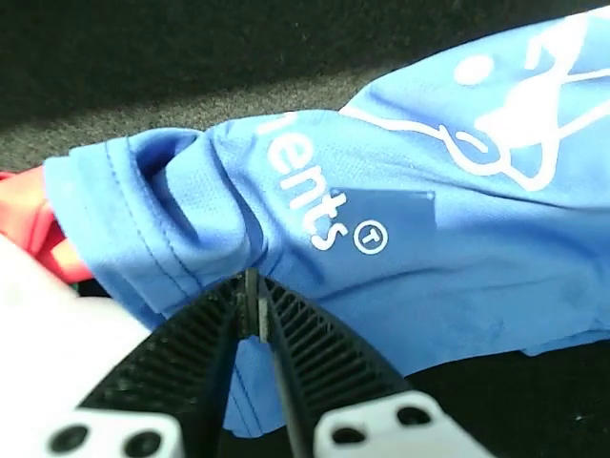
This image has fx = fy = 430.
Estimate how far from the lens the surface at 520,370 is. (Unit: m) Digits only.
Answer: 0.192
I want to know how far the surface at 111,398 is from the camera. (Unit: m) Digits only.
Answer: 0.080
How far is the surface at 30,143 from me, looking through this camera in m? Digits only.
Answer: 0.156
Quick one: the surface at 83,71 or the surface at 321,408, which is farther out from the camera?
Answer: surface at 83,71
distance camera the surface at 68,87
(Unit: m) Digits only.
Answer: 0.151
